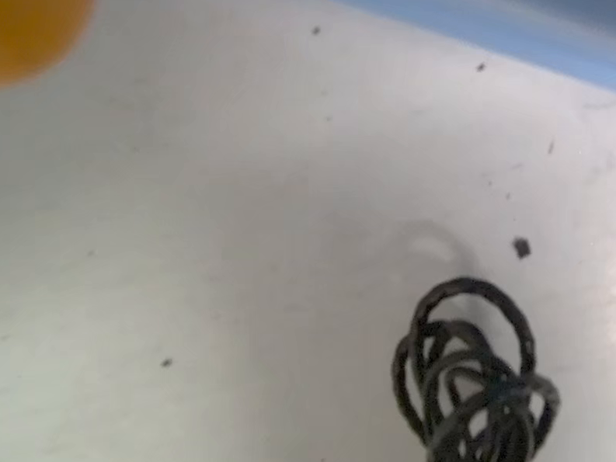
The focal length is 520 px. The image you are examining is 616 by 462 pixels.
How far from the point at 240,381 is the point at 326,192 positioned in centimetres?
3.8

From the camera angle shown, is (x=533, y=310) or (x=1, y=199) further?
(x=1, y=199)

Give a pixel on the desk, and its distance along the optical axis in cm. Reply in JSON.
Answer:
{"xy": [60, 352], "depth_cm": 11.2}

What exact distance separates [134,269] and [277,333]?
0.03 m

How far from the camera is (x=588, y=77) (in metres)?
0.07

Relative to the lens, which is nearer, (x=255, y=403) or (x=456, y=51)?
(x=456, y=51)

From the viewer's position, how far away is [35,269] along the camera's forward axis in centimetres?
10.9

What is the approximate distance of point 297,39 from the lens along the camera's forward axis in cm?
8.6

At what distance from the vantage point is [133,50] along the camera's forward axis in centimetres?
9.4

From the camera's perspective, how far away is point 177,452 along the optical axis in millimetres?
112

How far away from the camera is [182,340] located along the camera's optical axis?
10.5cm

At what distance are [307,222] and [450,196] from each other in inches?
0.97

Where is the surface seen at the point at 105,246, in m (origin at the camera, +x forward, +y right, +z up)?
(0.104, -0.032, -0.003)

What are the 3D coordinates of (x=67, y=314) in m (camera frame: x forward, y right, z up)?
(0.110, -0.040, -0.014)

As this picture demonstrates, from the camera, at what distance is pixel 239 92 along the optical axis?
0.297 ft

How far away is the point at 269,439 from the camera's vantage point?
106mm

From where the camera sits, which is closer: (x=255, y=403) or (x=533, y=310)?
(x=533, y=310)
